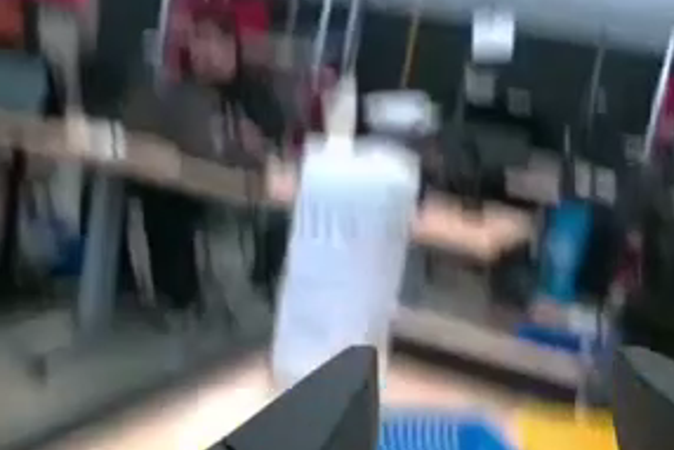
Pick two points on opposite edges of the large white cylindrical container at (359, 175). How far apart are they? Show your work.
Physical size ~ 10.2 cm
Edge pixels: (288, 256), (401, 276)
Apparent size = sqrt((401 - 288)**2 + (276 - 256)**2) = 115 px
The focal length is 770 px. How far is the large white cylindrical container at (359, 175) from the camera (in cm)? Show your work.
Distance = focal length * physical size / apparent size = 770 * 10.2 / 115 = 68.3 cm
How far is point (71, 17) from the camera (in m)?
3.279
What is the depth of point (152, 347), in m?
2.973
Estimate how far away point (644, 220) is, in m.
0.577
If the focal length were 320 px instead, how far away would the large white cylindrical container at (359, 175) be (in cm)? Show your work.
Distance = focal length * physical size / apparent size = 320 * 10.2 / 115 = 28.4 cm
